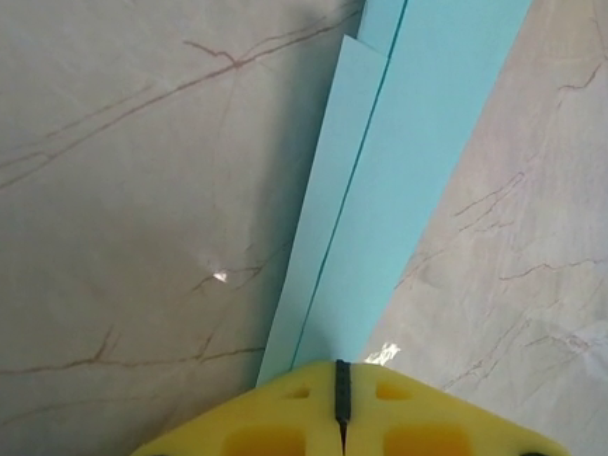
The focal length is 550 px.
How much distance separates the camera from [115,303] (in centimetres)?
6.7

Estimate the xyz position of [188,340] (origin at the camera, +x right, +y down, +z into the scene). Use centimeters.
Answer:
(-1.5, 1.5, 7.6)

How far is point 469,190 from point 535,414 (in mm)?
98

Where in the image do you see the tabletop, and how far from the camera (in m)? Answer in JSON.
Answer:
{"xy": [82, 129], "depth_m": 0.059}

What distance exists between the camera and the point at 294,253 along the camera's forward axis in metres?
0.085

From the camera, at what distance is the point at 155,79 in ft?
0.208

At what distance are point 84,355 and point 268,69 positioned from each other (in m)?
0.042

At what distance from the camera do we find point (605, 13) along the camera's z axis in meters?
0.150

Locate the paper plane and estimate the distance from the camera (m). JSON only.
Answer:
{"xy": [417, 129], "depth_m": 0.097}

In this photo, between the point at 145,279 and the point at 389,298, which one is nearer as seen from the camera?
the point at 145,279

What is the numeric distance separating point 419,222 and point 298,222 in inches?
1.21

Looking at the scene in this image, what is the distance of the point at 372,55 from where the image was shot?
3.32 inches

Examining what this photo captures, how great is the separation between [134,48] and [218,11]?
0.012m

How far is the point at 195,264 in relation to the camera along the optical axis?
2.89 inches

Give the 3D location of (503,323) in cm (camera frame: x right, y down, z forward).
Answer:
(5.3, 2.5, 14.4)

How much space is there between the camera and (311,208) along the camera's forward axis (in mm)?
84

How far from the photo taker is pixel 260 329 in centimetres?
8.4

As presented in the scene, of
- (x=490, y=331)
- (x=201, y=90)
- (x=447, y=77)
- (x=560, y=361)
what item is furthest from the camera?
(x=560, y=361)

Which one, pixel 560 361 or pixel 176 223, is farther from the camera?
pixel 560 361
